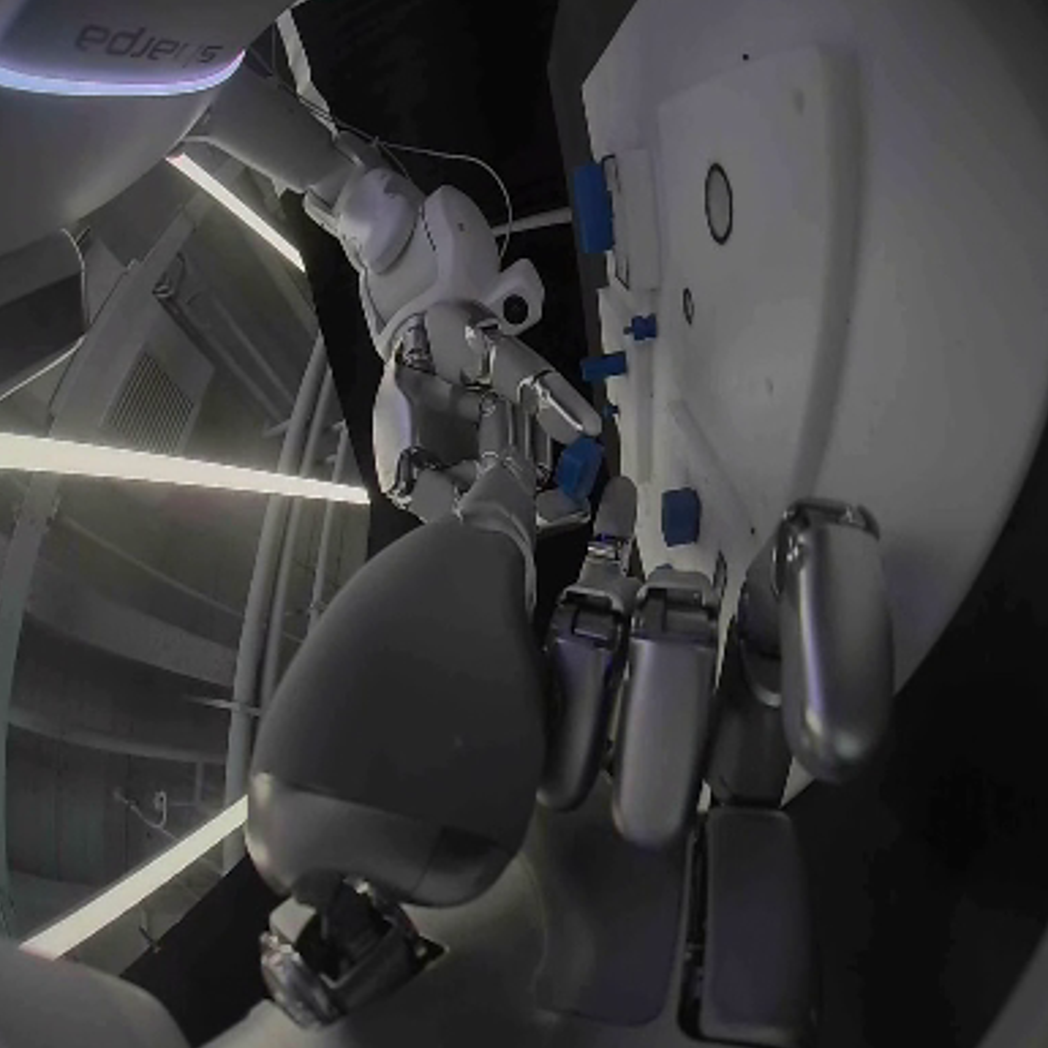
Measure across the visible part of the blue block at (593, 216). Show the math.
True span: about 5.7 cm
Opposite edges: (588, 164), (597, 251)
Apparent span = sqrt((597 - 588)^2 + (251 - 164)^2) = 87 px
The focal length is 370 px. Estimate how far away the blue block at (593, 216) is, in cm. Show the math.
Depth = focal length * true span / apparent span = 370 * 5.7 / 87 = 24.2 cm
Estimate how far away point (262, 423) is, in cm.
258.3
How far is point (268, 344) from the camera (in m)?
2.548
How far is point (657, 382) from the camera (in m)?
0.237
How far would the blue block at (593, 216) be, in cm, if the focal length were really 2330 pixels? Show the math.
Depth = focal length * true span / apparent span = 2330 * 5.7 / 87 = 152.7 cm
